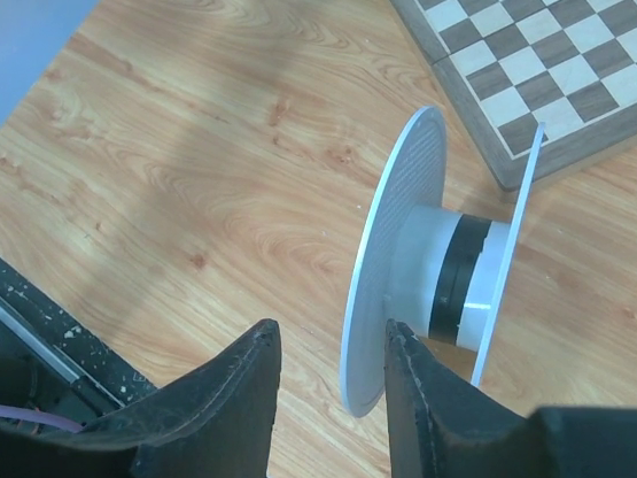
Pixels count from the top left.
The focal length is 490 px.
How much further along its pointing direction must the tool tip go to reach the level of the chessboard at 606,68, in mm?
310 mm
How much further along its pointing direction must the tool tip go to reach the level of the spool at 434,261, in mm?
100 mm
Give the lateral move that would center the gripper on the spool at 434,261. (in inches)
right 2.2 in
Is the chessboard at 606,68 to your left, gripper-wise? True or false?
false
